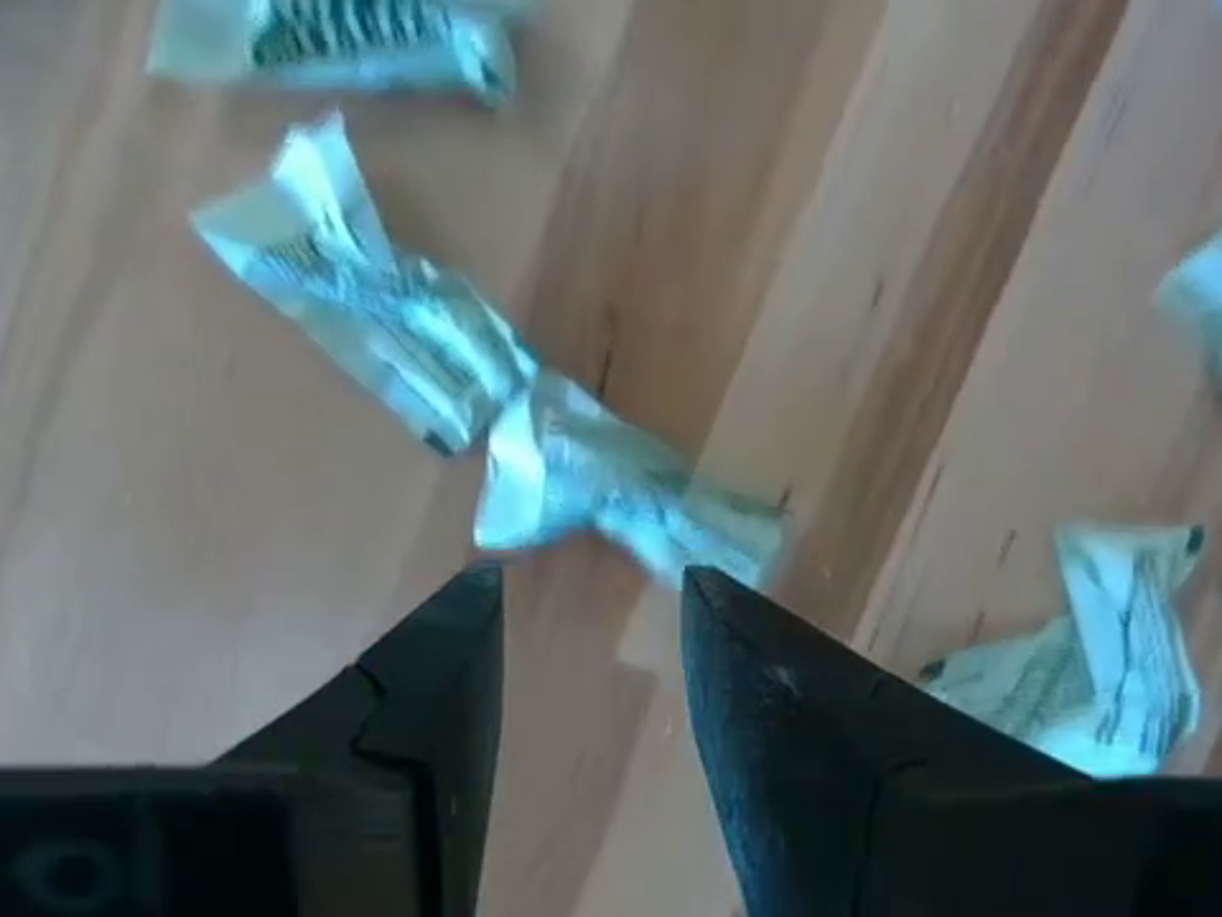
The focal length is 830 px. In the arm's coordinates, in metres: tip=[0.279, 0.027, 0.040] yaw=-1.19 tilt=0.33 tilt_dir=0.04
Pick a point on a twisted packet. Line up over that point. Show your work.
Twisted packet: at (469, 419)
Where the gripper would land: (556, 562)
Gap right in the image ≈ -0.016 m
Gap up in the image ≈ 0.027 m
Image right, in the arm's axes = (cos(yaw), sin(yaw)) = (cos(-1.19), sin(-1.19)) = (0.372, -0.928)
Image up, in the arm's axes = (-sin(yaw), cos(yaw)) = (0.928, 0.372)
Move = gap right × image right + gap up × image up = -0.016 × (0.372, -0.928) + 0.027 × (0.928, 0.372) = (0.019, 0.025) m
Target = tip + move = (0.279, 0.027) + (0.019, 0.025) = (0.298, 0.052) m
Distance to move = √(0.019² + 0.025²) = 0.031 m
Lined up to begin with (within 0.02 m)? 0.031 ≥ 0.02, so no
